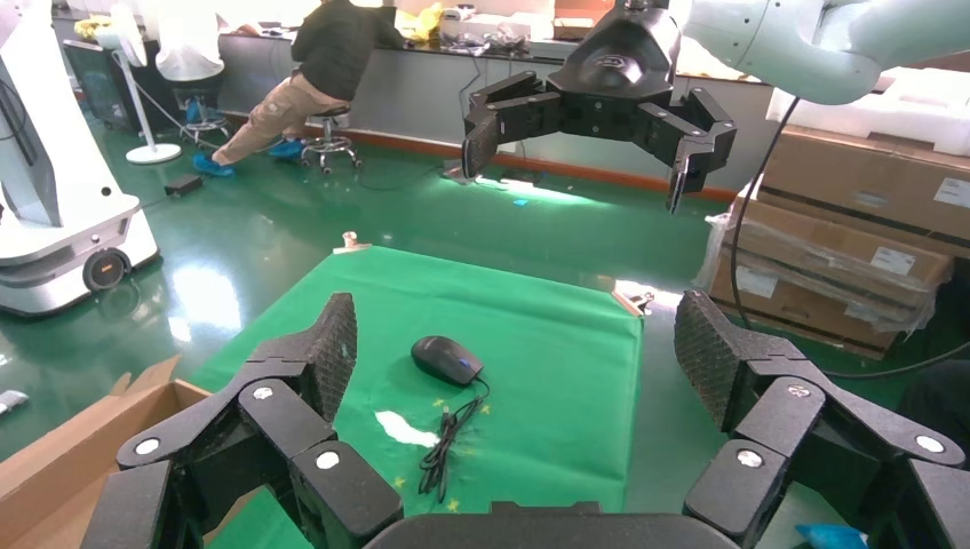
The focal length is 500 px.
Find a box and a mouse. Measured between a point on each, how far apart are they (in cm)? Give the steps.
Box: pixel (880, 185), depth ≈ 156.2 cm
Mouse: pixel (446, 360), depth ≈ 68.3 cm
Offset across the image ≈ 136.5 cm
Depth offset = 156.2 - 68.3 = 87.9 cm
Total distance = sqrt(offset across the image^2 + depth offset^2) = sqrt(136.5^2 + 87.9^2) = 162.4 cm
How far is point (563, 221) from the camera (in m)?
2.824
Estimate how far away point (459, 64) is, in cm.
315.7
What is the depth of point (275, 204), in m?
2.895
